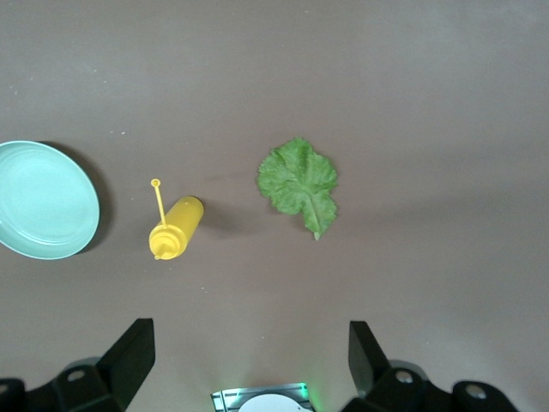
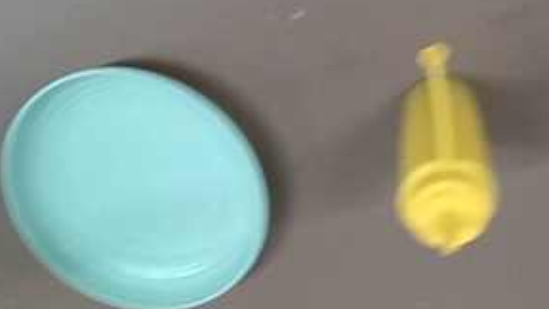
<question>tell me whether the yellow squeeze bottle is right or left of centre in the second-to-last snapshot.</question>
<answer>Left.</answer>
